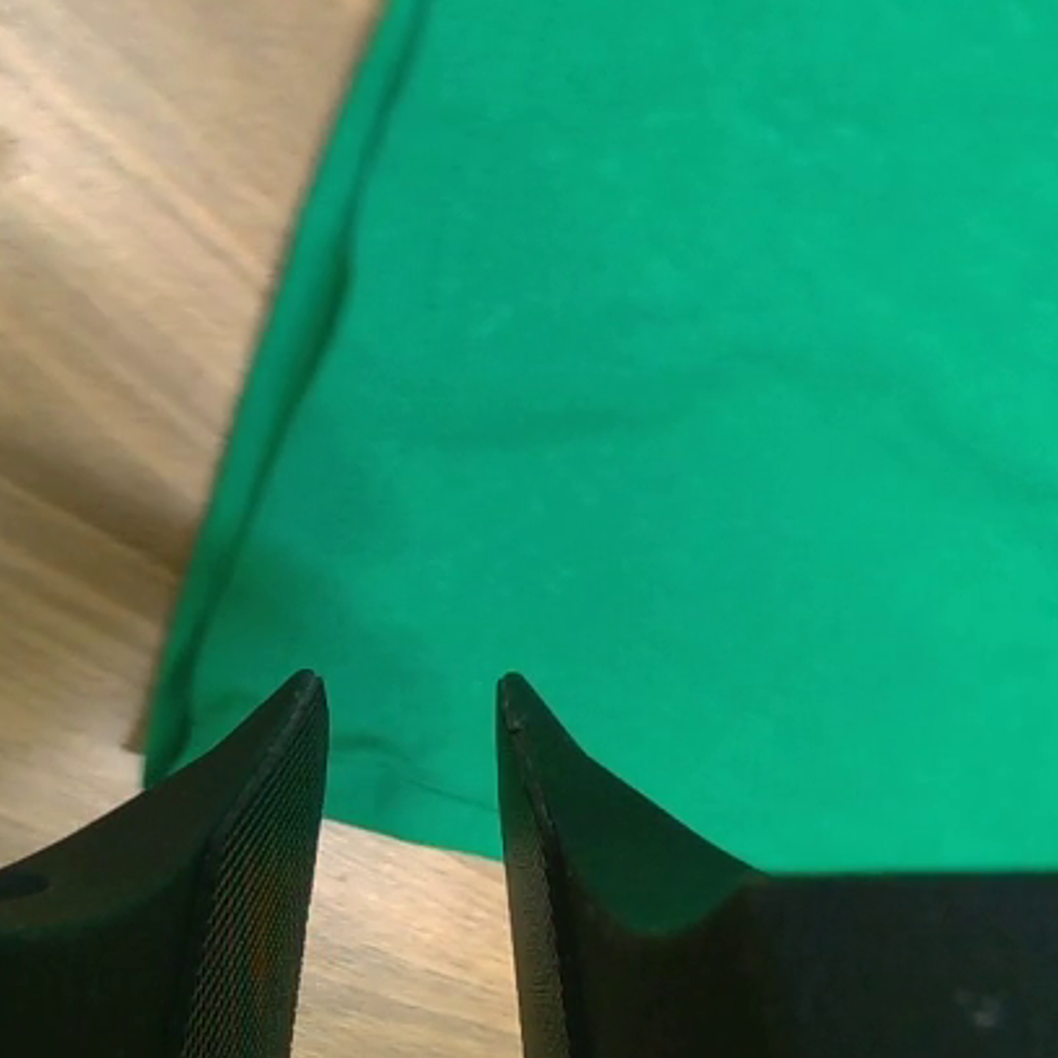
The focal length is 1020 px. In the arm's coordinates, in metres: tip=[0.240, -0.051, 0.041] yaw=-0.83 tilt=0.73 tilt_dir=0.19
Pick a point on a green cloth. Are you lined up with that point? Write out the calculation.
Green cloth: pixel (766, 351)
Going straight down, the gripper lands at: (332, 636)
Offset right in the image ≈ 0.089 m
Offset up in the image ≈ 0.046 m
Image right, in the arm's axes = (cos(yaw), sin(yaw)) = (cos(-0.83), sin(-0.83)) = (0.675, -0.738)
Image up, in the arm's axes = (-sin(yaw), cos(yaw)) = (0.738, 0.675)
Move = offset right * image right + offset up * image up = 0.089 * (0.675, -0.738) + 0.046 * (0.738, 0.675) = (0.094, -0.035) m
Goal = tip + move = (0.240, -0.051) + (0.094, -0.035) = (0.334, -0.086) m
Length of the move = sqrt(0.094^2 + (-0.035)^2) = 0.100 m
Lined up (within 0.02 m)? 0.100 >= 0.02, so no
